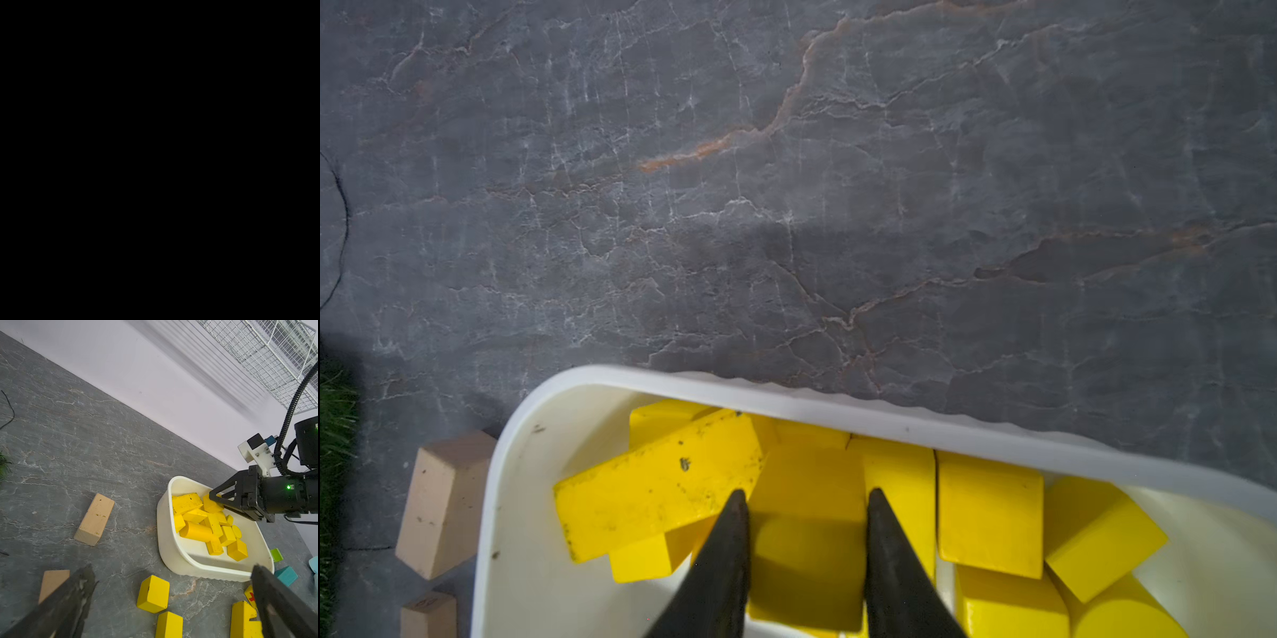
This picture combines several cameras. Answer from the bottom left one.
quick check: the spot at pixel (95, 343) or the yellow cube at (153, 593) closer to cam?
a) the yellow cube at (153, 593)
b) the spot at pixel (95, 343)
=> a
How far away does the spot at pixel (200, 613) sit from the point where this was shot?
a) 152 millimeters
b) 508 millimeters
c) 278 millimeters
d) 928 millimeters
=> c
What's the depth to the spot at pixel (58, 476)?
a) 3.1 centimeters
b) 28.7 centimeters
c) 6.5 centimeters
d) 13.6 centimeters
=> b
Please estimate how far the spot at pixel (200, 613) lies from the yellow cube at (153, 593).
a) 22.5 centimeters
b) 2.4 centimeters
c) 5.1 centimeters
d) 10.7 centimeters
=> d
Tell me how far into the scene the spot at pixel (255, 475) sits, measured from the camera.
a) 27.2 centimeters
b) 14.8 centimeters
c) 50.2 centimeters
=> a
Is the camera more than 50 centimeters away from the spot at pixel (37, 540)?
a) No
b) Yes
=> a
